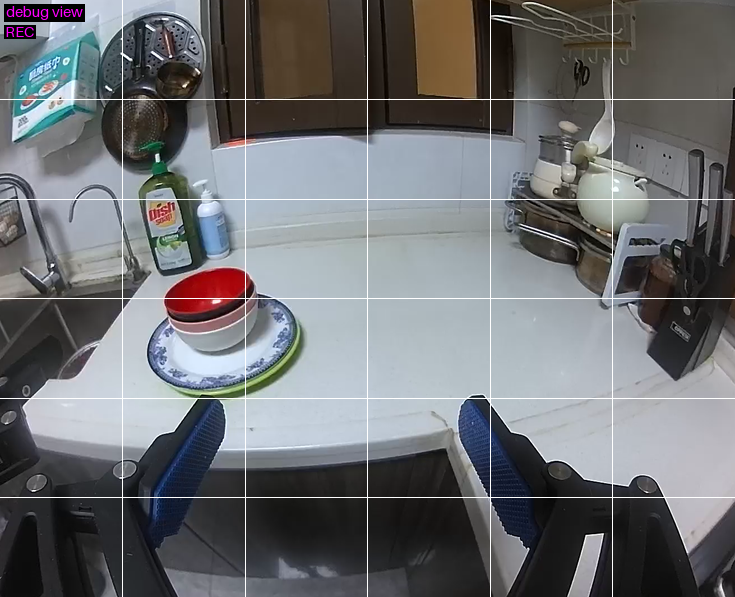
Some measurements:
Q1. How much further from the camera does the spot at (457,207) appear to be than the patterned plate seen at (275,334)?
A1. Approx. 14.1in.

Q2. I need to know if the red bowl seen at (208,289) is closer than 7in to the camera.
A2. No.

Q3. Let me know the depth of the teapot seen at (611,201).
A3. Approx. 18.5in.

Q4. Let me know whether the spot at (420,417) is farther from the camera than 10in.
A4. Yes.

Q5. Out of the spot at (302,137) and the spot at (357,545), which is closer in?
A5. The spot at (357,545).

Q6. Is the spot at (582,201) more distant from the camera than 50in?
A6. No.

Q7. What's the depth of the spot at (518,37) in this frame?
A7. Approx. 24.4in.

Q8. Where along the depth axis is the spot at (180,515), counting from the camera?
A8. Approx. 2.7in.

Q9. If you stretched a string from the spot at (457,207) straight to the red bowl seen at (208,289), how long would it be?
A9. Approx. 23.8in.

